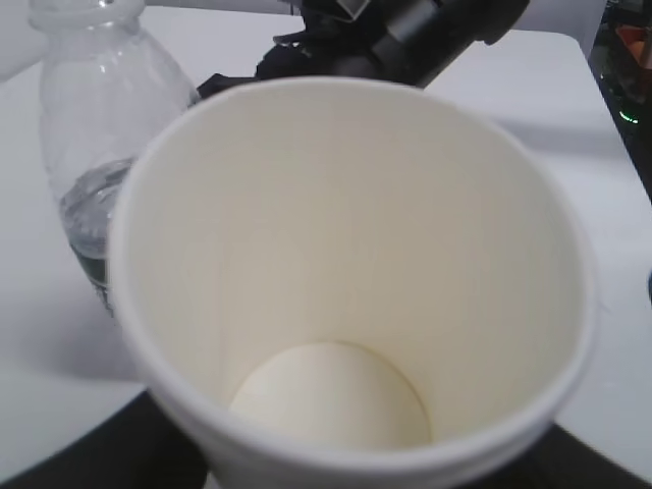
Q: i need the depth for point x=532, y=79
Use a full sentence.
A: The distance from the camera to point x=532, y=79 comes out to 50.0 centimeters.
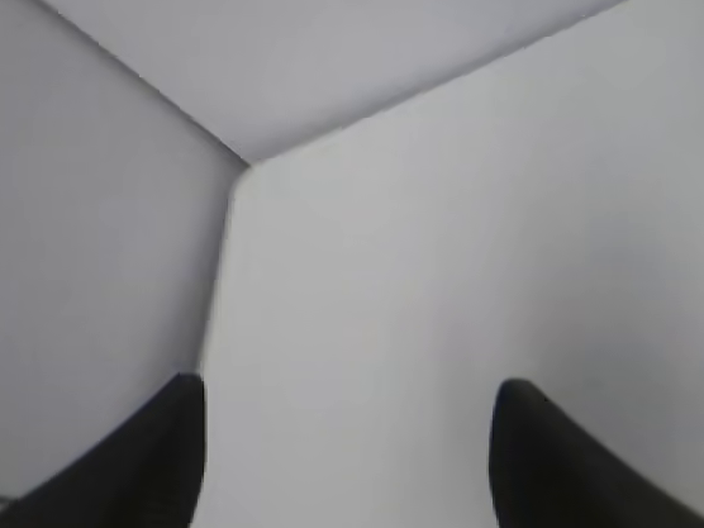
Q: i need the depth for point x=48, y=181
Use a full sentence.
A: The distance from the camera to point x=48, y=181 comes out to 48.8 centimeters.
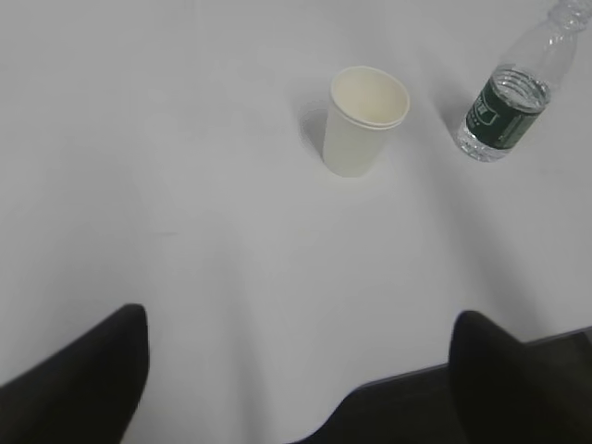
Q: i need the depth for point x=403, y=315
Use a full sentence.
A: The distance from the camera to point x=403, y=315 comes out to 36.9 centimeters.
